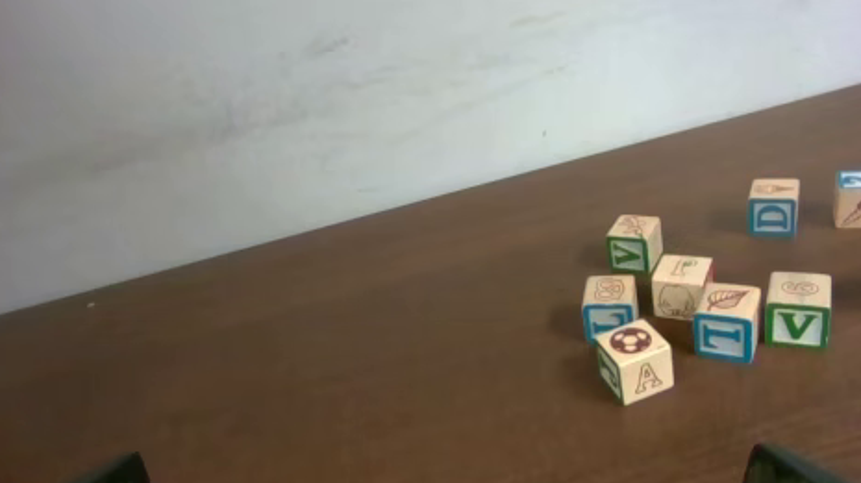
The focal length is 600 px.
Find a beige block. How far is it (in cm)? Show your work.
Location: (632, 346)
Edge pixels: (622, 325), (649, 397)
Span in pixels = sqrt((649 - 622)**2 + (397 - 325)**2) = 77 px
True span ~ 4.0 cm
Depth = focal length * true span / span in pixels = 600 * 4.0 / 77 = 31.2 cm
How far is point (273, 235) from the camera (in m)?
0.64
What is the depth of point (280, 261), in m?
0.59
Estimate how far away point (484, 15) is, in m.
0.56
